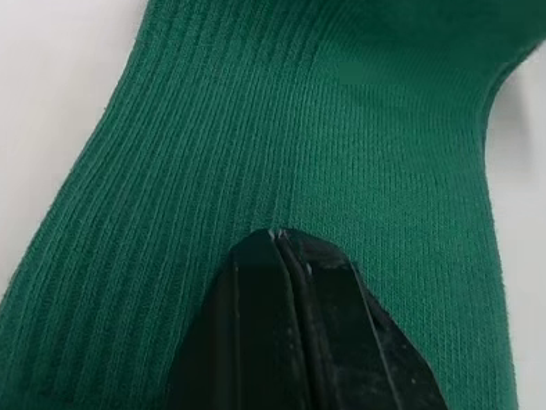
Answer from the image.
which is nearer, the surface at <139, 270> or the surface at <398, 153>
surface at <139, 270>
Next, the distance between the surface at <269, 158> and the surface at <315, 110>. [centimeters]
1.7
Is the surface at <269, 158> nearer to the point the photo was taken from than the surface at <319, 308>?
no
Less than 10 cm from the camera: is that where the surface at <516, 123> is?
no
